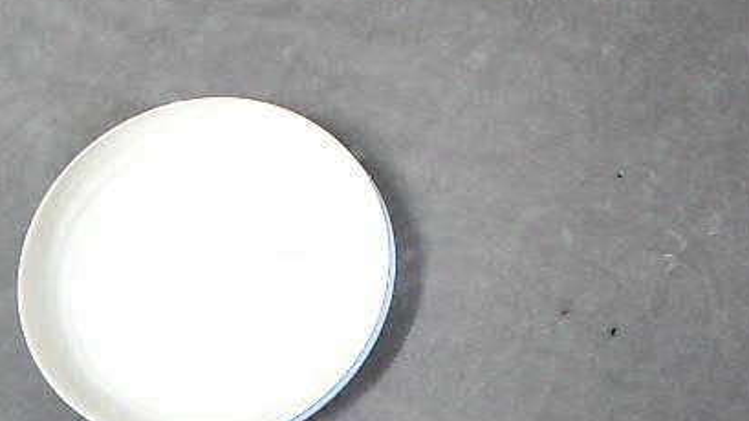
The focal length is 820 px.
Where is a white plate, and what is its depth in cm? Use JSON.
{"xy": [207, 255], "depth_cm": 47.1}
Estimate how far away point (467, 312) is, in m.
0.430
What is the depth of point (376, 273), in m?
0.430
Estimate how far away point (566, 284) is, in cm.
42.4
